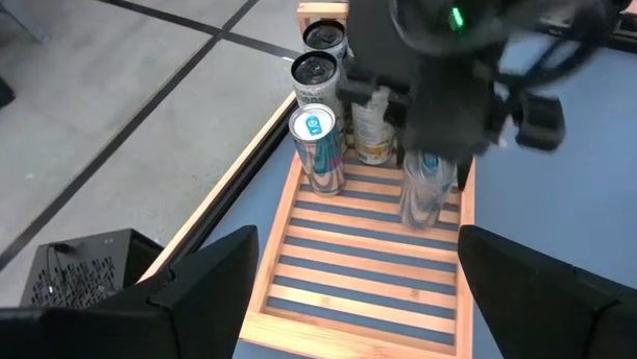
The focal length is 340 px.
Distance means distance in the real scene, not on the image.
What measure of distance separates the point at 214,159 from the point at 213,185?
149 millimetres

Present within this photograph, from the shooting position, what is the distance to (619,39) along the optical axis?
1.743 ft

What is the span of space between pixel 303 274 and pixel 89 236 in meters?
0.687

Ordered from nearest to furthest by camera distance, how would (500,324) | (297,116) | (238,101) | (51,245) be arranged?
(500,324), (297,116), (51,245), (238,101)

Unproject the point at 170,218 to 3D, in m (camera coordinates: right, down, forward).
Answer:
(-0.661, 0.175, 1.518)

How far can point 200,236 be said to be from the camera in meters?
0.473

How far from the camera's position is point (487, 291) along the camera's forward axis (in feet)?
0.294

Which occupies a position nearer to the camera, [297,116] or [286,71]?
[297,116]

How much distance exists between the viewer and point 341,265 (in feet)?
1.403

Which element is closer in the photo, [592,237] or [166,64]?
[592,237]

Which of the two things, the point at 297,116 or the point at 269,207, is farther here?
the point at 269,207

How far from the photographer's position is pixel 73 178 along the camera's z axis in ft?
5.697

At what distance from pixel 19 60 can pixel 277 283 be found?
2.939m

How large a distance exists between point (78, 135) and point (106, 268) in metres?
1.467

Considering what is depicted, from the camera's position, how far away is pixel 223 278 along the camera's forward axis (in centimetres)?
8.0

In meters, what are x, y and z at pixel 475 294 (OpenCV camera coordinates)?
(0.045, 0.033, 0.095)

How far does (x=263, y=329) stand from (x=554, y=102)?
35.8 cm

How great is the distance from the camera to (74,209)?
1.639 metres

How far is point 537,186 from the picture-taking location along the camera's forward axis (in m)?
0.441

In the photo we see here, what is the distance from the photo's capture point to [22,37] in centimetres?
249.1

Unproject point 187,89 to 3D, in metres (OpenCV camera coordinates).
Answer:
(-0.747, -0.513, 1.935)

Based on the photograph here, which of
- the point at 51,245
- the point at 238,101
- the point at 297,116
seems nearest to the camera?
the point at 297,116

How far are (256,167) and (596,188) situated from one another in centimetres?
46.8
